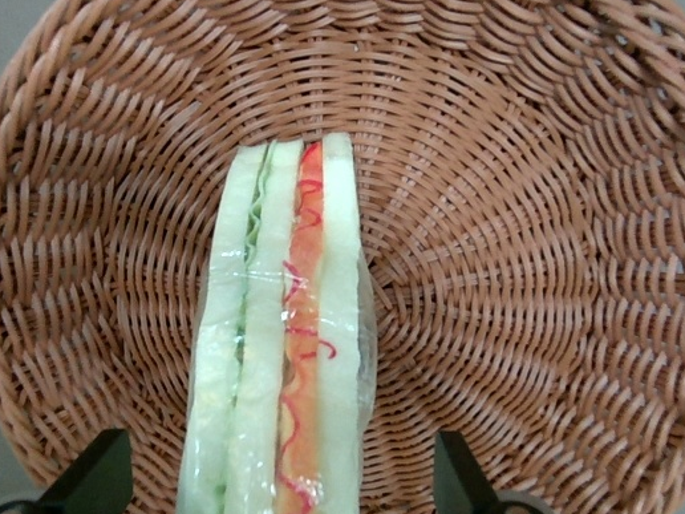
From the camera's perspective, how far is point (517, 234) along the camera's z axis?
0.718ft

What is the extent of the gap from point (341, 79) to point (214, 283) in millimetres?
100

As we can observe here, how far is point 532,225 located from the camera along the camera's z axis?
0.715 feet

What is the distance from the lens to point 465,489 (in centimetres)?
11.5

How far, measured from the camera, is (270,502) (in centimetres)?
12.9

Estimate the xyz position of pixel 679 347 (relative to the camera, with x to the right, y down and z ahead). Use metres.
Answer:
(0.127, 0.034, 0.197)

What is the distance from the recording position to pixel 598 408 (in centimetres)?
22.2

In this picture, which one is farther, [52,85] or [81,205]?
[81,205]

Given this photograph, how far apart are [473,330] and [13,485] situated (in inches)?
10.08

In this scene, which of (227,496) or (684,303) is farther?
(684,303)

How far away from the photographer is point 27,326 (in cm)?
20.4

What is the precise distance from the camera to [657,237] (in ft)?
0.646

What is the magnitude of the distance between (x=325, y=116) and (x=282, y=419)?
0.127 meters

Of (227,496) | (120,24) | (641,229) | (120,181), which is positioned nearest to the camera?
(227,496)

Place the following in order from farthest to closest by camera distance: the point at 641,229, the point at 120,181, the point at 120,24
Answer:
the point at 120,181 > the point at 641,229 > the point at 120,24

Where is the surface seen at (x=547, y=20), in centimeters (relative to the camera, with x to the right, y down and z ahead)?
(6.9, -8.0, 17.8)

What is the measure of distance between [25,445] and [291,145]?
16.1cm

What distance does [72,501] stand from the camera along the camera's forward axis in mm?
110

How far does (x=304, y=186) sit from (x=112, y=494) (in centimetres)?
11.2

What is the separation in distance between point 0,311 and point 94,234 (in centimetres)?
4.9

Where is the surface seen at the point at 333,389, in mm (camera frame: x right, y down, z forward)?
(-3, 39, 148)

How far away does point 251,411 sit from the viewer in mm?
141

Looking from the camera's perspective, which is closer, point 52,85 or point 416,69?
point 52,85
